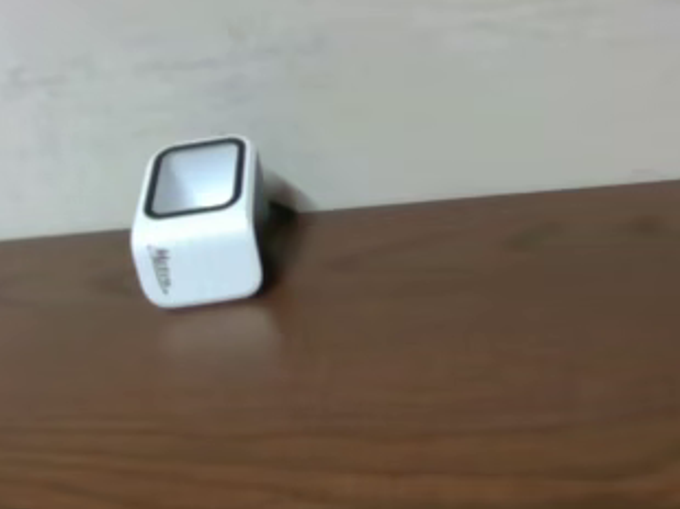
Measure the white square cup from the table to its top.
8.5 centimetres

